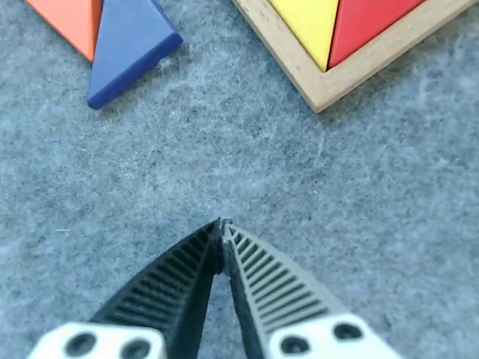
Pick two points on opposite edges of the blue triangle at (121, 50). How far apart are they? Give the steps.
Physical size ≈ 2.6 cm
Edge pixels: (100, 24), (141, 76)
Apparent size = sqrt((141 - 100)^2 + (76 - 24)^2) = 66 px
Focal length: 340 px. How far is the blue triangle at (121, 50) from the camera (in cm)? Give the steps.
Depth = focal length * physical size / apparent size = 340 * 2.6 / 66 = 13.4 cm
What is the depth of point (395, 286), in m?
0.12
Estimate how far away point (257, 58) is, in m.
0.13
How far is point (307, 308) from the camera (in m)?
0.08
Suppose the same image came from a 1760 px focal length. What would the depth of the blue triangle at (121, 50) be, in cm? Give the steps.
Depth = focal length * physical size / apparent size = 1760 * 2.6 / 66 = 69.3 cm
